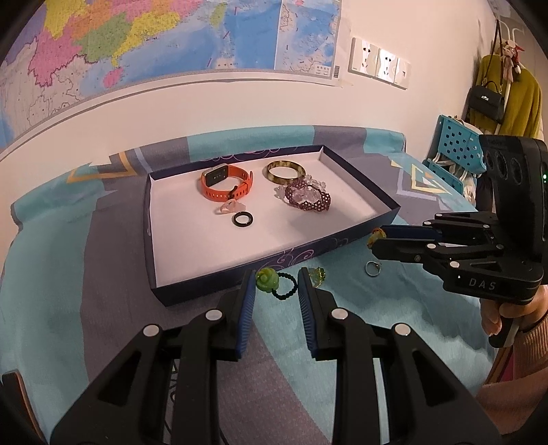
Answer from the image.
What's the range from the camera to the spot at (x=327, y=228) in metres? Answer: 0.247 m.
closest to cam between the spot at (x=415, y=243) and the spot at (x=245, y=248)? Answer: The spot at (x=415, y=243).
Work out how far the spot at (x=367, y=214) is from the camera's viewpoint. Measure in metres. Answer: 0.276 m.
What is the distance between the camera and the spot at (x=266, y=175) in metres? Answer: 0.310 m.
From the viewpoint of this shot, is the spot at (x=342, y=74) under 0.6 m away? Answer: Yes.
